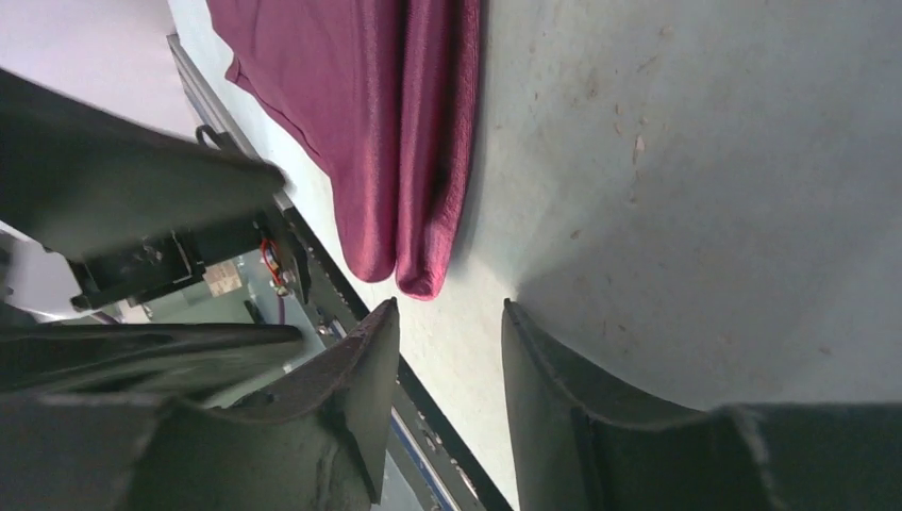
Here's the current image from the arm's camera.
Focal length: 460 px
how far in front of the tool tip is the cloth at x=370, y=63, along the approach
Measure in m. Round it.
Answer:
~0.04 metres
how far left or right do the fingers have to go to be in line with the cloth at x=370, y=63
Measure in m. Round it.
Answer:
left by 0.02 metres
